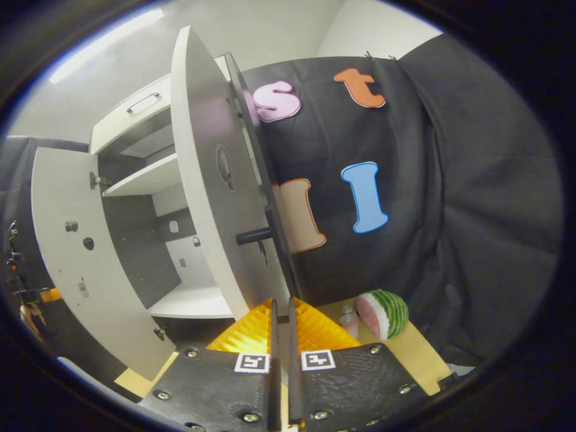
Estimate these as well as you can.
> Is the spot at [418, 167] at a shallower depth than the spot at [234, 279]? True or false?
false
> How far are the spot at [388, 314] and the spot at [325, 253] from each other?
Around 15.3 in, point to point.
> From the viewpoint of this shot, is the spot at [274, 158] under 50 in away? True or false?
true
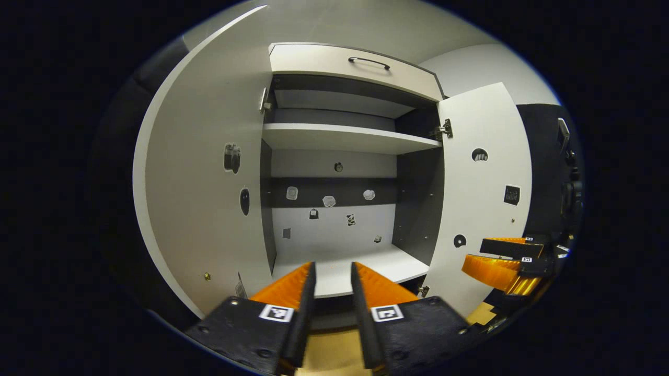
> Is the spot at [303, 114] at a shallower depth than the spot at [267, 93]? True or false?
false
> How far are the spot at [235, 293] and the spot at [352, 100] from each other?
Around 23.5 in, point to point.
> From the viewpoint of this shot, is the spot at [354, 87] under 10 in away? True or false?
false
